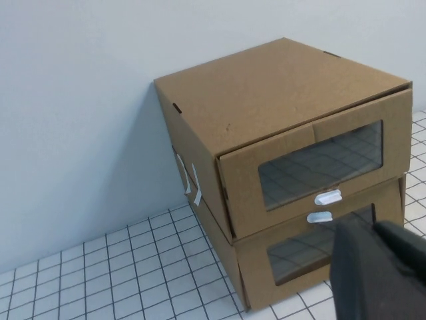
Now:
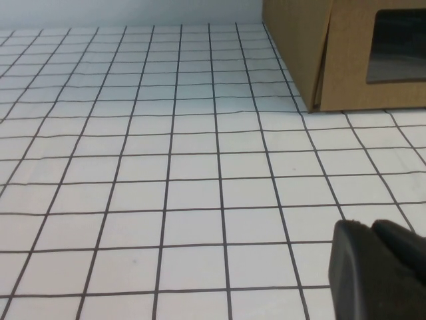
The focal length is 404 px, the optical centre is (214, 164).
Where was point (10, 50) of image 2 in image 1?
out of view
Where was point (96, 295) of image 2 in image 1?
out of view
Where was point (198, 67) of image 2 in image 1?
[154, 279]
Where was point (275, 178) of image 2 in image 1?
out of view
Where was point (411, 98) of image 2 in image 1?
[309, 281]
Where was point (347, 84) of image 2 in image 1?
[264, 291]
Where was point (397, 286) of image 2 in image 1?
on the gripper
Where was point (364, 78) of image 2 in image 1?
[273, 282]
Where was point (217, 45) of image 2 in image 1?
[162, 245]
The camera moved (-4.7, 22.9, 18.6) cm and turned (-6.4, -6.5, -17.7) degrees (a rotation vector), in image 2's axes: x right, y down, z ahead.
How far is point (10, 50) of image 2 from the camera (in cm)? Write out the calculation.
In image 1: out of view, so can't triangulate
Depth by eye: about 61.7 cm
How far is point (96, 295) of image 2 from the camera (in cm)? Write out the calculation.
In image 1: out of view, so can't triangulate
Depth by eye: about 26.6 cm
